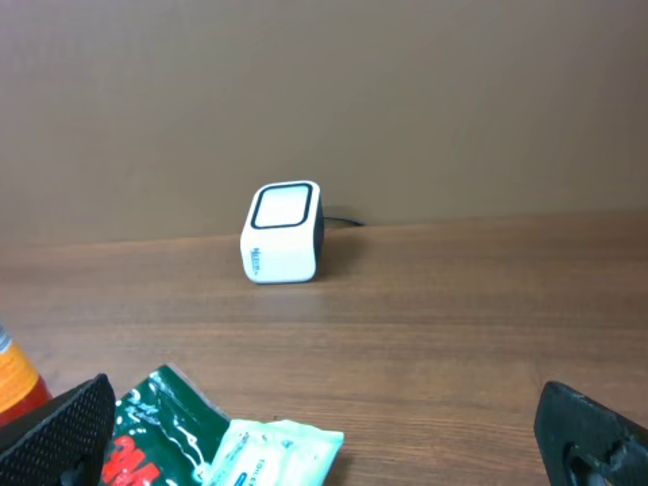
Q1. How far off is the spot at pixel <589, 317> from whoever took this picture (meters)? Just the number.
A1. 0.391

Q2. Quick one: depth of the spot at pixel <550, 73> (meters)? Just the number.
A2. 0.514

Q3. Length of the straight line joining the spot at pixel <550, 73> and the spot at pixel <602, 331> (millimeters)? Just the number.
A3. 312

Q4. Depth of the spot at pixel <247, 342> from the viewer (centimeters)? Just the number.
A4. 43.8

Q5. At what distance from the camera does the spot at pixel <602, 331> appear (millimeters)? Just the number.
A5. 374

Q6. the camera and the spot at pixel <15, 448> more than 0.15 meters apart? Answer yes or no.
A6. no

